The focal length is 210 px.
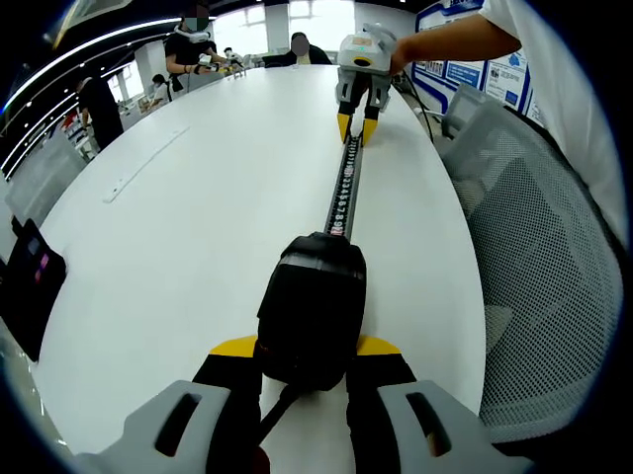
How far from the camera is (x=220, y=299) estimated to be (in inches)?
6.57

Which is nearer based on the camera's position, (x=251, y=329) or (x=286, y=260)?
(x=286, y=260)

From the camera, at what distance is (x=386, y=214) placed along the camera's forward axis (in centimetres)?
22.6

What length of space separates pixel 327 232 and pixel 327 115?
36.4 centimetres

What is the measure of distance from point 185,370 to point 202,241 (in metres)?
0.135

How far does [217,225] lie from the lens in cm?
21.9

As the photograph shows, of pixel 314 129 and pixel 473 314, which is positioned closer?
pixel 473 314

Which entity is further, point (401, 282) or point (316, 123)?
point (316, 123)

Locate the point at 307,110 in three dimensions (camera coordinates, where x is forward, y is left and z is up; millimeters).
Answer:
(446, 11, 322)

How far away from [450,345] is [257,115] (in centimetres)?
56.2

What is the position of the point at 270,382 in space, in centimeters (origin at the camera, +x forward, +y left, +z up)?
(12.6, 3.0, -10.5)

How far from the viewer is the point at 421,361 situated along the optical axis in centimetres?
13.0

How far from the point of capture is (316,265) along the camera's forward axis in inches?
3.20

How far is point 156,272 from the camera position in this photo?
18.1 centimetres

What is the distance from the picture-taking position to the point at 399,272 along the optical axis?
0.182 m

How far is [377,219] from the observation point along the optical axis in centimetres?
22.1

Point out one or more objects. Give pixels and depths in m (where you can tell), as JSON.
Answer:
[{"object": "grey mesh chair", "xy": [534, 248]}, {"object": "case", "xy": [314, 318], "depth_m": 0.076}]

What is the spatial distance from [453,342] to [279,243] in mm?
193
